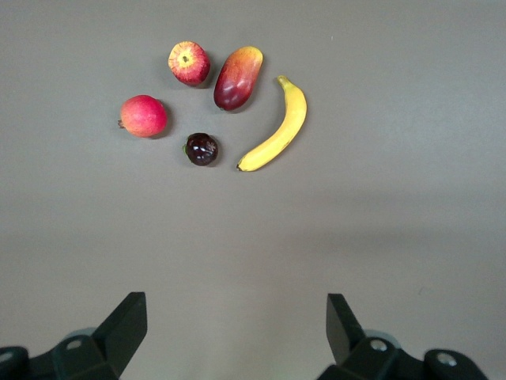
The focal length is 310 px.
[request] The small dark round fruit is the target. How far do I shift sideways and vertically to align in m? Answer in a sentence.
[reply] Jog 0.088 m to the left and 0.108 m up.
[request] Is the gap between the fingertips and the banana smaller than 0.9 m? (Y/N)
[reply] Y.
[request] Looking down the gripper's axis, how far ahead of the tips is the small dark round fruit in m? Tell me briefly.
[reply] About 0.397 m, forward only.
